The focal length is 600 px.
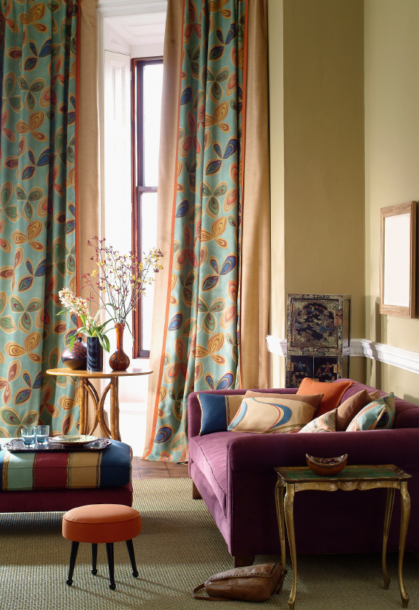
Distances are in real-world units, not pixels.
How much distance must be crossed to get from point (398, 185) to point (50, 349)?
315cm

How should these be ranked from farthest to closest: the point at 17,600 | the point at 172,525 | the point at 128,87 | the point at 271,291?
the point at 128,87, the point at 271,291, the point at 172,525, the point at 17,600

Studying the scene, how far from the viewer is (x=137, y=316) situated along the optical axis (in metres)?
5.94

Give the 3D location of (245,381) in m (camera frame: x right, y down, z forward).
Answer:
(0.30, 0.62, 4.92)

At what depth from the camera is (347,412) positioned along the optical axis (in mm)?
3029

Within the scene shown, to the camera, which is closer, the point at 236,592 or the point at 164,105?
the point at 236,592

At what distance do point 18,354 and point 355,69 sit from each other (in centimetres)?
352

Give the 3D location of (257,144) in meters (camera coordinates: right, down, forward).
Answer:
(0.39, -1.30, 4.87)

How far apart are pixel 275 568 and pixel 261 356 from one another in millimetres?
2462

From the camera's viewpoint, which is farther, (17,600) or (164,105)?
(164,105)

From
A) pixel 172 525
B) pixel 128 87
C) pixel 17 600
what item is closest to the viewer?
pixel 17 600

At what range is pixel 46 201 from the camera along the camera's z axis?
515 centimetres

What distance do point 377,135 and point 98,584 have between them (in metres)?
3.27

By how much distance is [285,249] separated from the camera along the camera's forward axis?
4371 mm

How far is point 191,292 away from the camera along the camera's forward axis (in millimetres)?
5086

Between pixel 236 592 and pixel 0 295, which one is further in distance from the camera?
pixel 0 295

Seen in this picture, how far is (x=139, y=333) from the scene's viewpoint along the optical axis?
237 inches

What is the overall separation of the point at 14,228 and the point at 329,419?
3.39 metres

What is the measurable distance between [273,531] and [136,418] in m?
3.29

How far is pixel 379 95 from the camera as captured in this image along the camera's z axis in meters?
4.09

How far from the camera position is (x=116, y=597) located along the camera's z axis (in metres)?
2.55

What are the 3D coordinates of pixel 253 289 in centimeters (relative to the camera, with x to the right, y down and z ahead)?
(36, -13, 492)

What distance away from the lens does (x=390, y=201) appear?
12.8 feet
